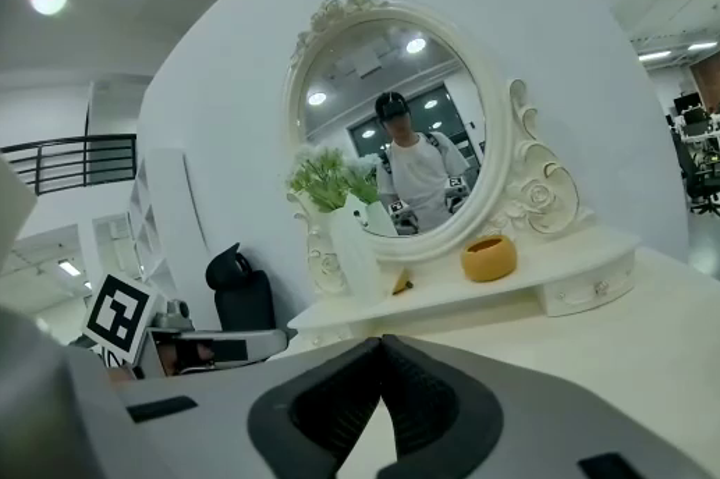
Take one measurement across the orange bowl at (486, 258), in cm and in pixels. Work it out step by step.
Actual span ≈ 9.4 cm
Edges: (461, 264), (516, 253)
Span in pixels = √((516 - 461)² + (264 - 253)²) = 56 px
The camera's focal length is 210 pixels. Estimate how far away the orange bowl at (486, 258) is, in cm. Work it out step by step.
Depth = focal length · actual span / span in pixels = 210 · 9.4 / 56 = 35.2 cm
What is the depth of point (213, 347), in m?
0.13
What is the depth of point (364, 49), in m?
0.44
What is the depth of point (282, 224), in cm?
69.9
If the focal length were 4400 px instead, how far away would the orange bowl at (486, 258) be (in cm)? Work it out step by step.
Depth = focal length · actual span / span in pixels = 4400 · 9.4 / 56 = 738.6 cm
